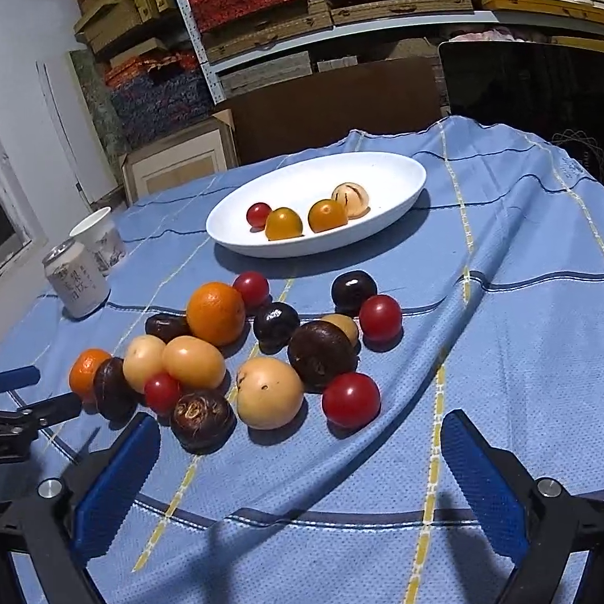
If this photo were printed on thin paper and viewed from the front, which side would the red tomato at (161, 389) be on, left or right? left
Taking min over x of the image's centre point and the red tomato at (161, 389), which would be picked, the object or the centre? the object
